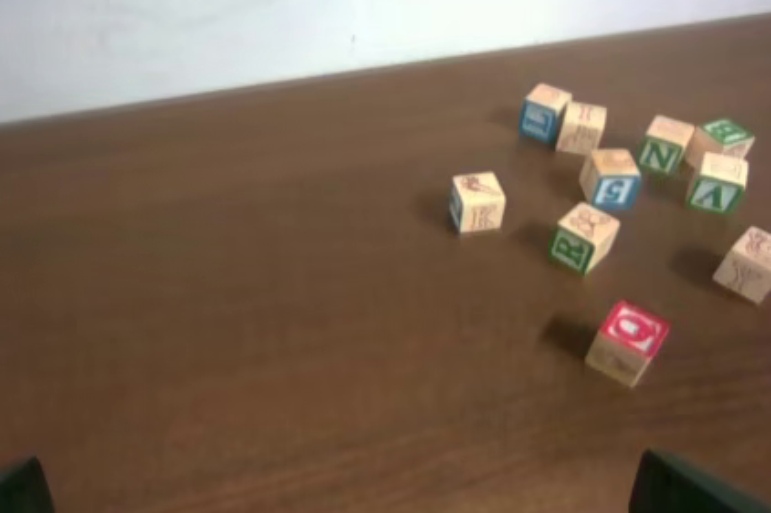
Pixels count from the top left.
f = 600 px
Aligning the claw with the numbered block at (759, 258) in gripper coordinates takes 0.255 meters right and 0.076 meters down.
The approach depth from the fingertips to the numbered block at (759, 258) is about 0.260 meters.
